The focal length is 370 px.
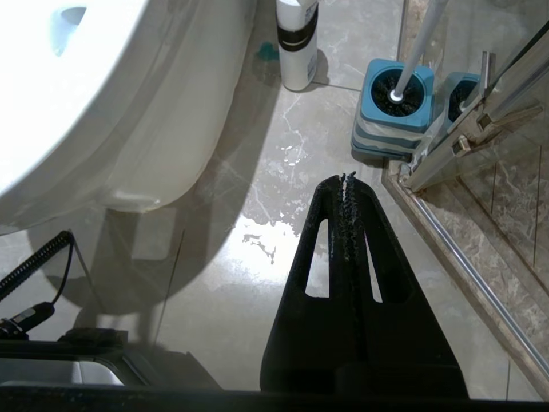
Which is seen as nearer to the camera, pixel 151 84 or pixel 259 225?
pixel 151 84

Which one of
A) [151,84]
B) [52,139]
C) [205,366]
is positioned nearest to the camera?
[52,139]

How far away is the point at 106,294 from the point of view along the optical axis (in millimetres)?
667

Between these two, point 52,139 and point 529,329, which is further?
point 529,329

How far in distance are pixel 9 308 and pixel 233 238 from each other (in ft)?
1.317

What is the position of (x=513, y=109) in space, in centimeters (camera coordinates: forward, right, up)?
(31.5, 21.4, 8.7)

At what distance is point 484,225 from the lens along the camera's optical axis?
59.0 cm

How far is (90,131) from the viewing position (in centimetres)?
30.9

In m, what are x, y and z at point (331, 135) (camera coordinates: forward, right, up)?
(0.688, 0.105, 0.131)

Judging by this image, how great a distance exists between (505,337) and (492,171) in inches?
10.88

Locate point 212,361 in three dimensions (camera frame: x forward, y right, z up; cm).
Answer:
(61.9, -10.2, -25.6)

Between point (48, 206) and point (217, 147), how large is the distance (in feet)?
1.229

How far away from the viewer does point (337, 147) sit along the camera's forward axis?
0.683m

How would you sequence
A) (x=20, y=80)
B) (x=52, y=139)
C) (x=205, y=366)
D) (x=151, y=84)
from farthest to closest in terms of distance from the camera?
(x=205, y=366)
(x=20, y=80)
(x=151, y=84)
(x=52, y=139)

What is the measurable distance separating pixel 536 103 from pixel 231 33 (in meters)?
0.502

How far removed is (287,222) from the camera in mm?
660

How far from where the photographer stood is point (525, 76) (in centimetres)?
27.9

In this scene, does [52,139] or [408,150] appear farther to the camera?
[408,150]

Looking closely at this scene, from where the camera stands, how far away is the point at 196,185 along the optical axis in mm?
692

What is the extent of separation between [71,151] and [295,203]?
41.2 centimetres

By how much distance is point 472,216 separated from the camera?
1.943 feet

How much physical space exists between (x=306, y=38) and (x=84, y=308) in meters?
0.585

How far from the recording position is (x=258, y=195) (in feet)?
2.217
